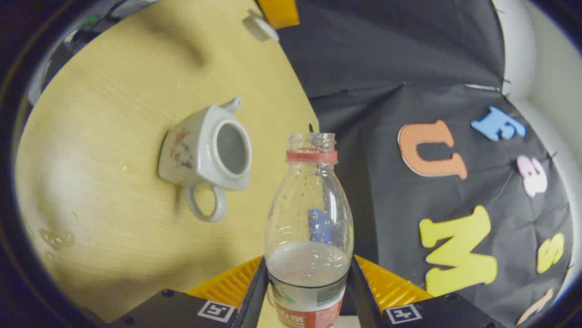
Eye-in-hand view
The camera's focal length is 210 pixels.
The spot at pixel (381, 186) lies at roughly 73.6 cm from the camera.
The spot at pixel (320, 108) has a depth from the camera of 90.7 cm.
The spot at pixel (298, 215) is at a depth of 11.1 cm.
The spot at pixel (391, 219) lies at roughly 67.0 cm from the camera.
The Euclidean distance from the spot at pixel (391, 219) to the spot at pixel (329, 323) measures 65.8 cm.
